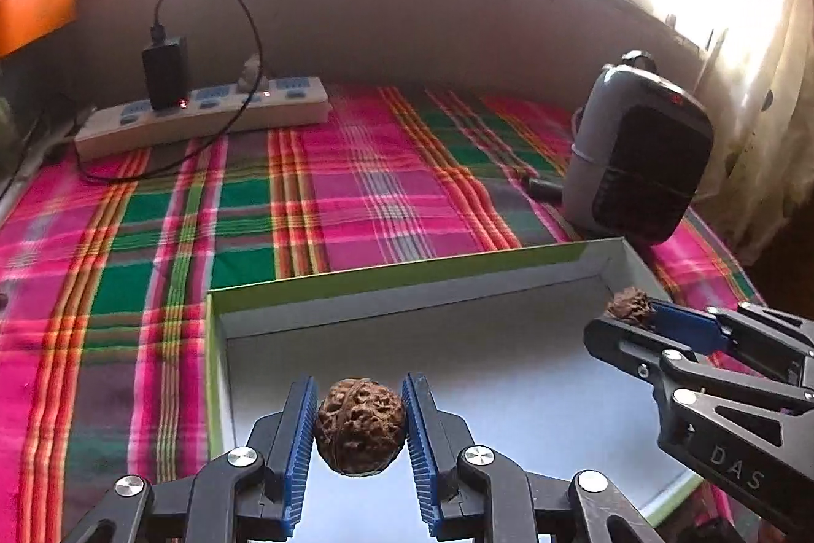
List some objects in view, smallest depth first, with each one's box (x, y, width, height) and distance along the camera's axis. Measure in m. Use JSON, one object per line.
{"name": "black power adapter", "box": [142, 35, 49, 76], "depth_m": 0.267}
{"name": "white power strip", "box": [74, 77, 256, 84], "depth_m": 0.313}

